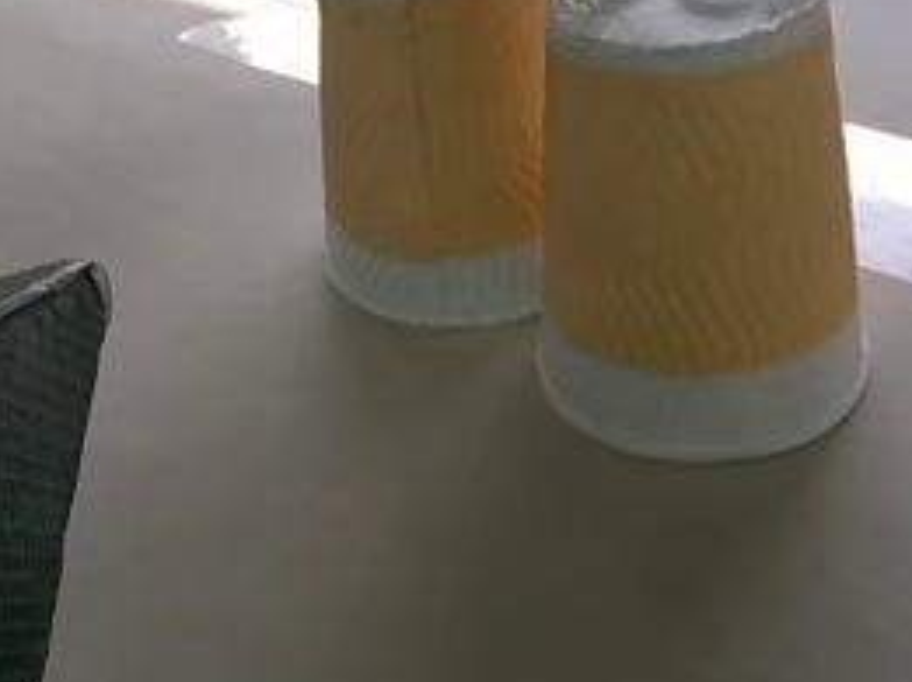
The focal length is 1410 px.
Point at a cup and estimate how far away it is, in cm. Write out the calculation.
Position in the image: (704, 288)
Opposite edges: (546, 201), (850, 201)
Apparent size = 850 - 546 = 304 px
True size ~ 5.9 cm
Distance = focal length * true size / apparent size = 1410 * 5.9 / 304 = 27.4 cm
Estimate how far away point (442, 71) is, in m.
0.303
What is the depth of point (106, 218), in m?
0.384
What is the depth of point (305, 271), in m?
0.351
